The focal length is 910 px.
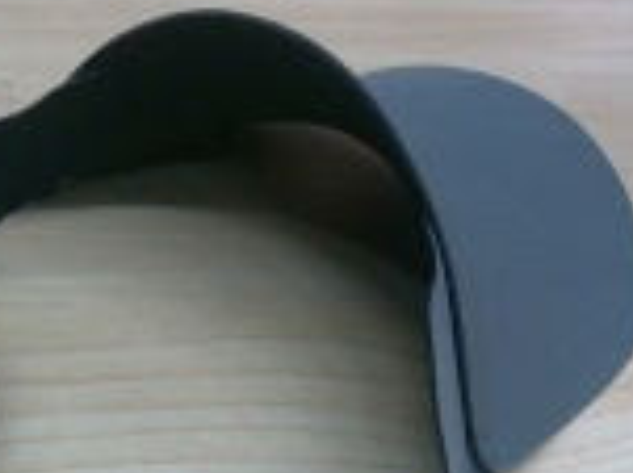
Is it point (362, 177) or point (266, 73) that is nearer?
point (266, 73)

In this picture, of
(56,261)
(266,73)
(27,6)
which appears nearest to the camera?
(266,73)

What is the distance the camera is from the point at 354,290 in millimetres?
251

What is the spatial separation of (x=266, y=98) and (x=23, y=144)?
66mm

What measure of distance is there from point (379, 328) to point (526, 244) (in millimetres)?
44

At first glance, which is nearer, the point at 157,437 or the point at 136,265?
the point at 157,437

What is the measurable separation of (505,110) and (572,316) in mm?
78

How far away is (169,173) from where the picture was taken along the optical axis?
0.30 meters

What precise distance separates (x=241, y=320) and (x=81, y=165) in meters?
0.08

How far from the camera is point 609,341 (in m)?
0.24

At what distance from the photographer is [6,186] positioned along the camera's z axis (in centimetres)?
25.4

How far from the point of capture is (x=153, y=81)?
0.24 m

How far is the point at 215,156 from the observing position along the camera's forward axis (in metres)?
0.31

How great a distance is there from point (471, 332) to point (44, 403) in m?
0.10

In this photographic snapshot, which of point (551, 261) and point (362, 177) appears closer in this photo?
point (551, 261)

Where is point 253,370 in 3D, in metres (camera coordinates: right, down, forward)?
(-0.015, 0.033, 0.219)

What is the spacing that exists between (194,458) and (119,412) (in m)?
0.02

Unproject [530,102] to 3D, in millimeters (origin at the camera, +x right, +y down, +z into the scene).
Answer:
(67, -42, 296)

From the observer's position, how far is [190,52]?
22.5cm

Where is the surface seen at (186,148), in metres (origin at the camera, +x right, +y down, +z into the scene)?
(-0.042, -0.028, 0.299)

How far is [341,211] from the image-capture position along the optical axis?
0.943 feet

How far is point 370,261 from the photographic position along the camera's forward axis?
26.5 cm

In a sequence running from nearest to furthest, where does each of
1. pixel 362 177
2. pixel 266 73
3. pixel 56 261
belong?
1. pixel 266 73
2. pixel 56 261
3. pixel 362 177
